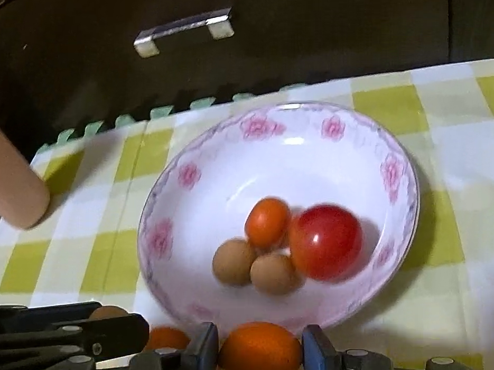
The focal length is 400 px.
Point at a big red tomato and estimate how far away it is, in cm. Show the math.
Location: (326, 236)
Endpoints: (325, 204), (325, 280)
Apparent size = 280 - 204 = 76 px
True size ≈ 4.1 cm
Distance from the camera = focal length · true size / apparent size = 400 · 4.1 / 76 = 21.6 cm
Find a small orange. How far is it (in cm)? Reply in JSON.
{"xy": [261, 355], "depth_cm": 12.9}
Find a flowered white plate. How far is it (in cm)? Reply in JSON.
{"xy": [311, 152], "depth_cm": 28.3}
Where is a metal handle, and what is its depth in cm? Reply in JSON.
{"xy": [217, 21], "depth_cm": 28.3}
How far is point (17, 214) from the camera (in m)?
0.330
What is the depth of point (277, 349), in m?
0.130
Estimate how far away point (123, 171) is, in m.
0.352
